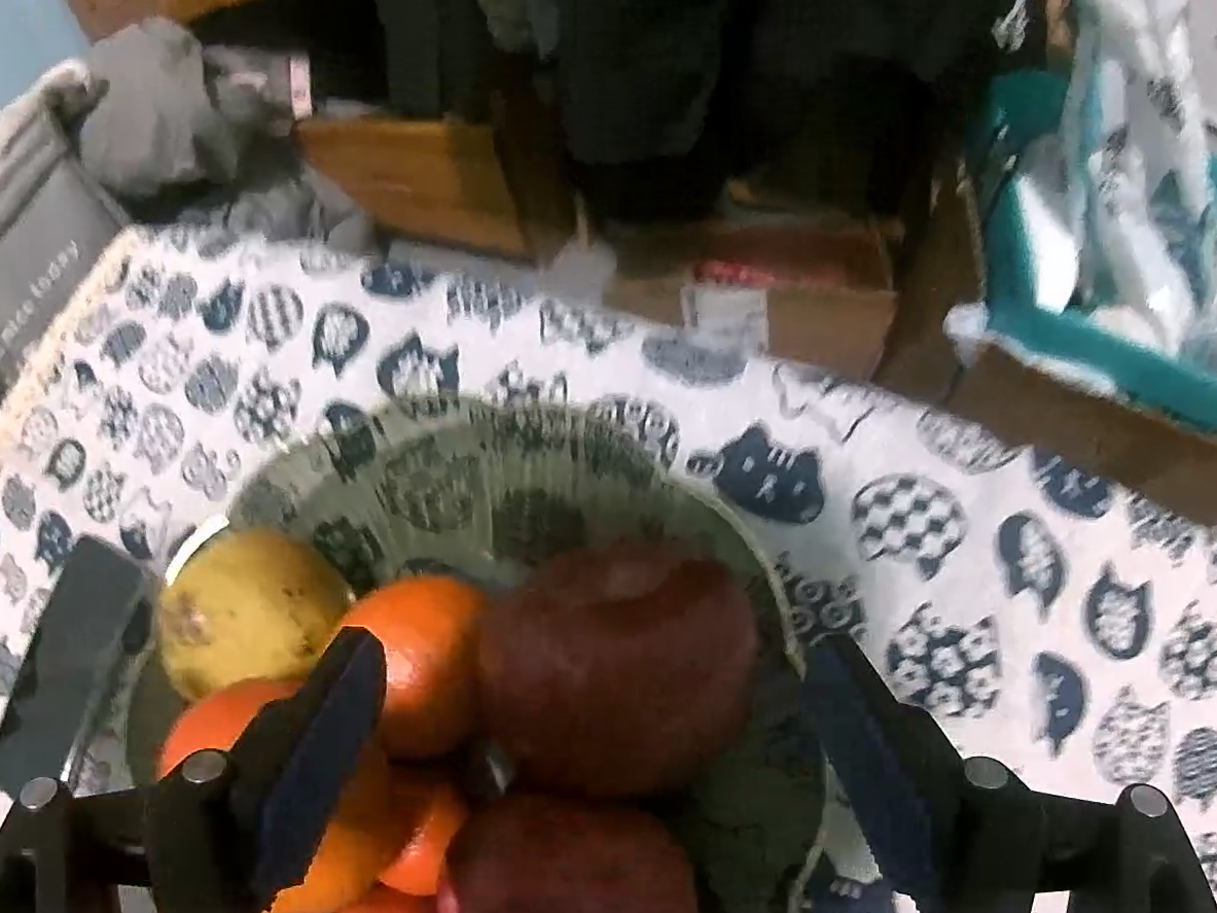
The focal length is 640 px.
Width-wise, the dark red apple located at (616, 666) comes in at 2.7 inches.
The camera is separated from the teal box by 12.8 inches.
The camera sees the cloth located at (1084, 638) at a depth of 6.8 inches.
